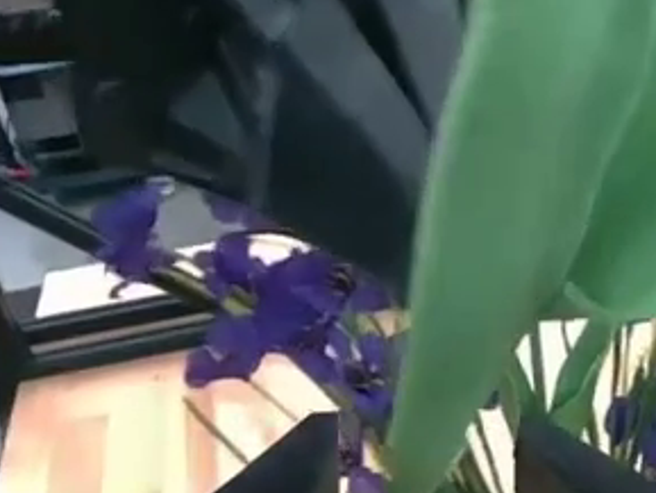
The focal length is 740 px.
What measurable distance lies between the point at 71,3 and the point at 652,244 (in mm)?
87

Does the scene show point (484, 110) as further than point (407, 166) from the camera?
No

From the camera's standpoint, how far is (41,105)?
2.677 metres

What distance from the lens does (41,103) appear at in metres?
2.678

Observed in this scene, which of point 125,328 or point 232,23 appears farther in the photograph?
point 125,328

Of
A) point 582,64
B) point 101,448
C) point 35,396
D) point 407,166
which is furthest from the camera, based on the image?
point 35,396

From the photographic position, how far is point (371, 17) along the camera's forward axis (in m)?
0.094

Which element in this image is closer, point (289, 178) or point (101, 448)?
point (289, 178)

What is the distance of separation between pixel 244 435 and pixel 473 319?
0.551 meters

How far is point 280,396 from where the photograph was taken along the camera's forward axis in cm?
63.4

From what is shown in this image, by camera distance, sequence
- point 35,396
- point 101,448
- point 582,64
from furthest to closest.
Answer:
point 35,396
point 101,448
point 582,64

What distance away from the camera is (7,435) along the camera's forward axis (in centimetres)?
63.5

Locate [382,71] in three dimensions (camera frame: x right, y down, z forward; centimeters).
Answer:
(0.7, -2.1, 9.1)

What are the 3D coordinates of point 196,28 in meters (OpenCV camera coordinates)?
(-0.020, -0.034, 0.119)

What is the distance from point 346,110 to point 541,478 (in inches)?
2.00

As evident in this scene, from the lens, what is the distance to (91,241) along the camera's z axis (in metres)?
0.636

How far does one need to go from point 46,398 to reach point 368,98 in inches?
25.77

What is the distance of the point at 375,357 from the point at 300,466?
0.146 metres

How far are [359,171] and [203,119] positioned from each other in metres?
0.038

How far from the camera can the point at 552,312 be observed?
0.079 metres

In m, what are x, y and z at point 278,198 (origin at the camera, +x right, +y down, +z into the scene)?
(-0.007, -0.007, 0.108)

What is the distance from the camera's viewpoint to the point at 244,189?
114mm

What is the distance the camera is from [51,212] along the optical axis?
0.620m
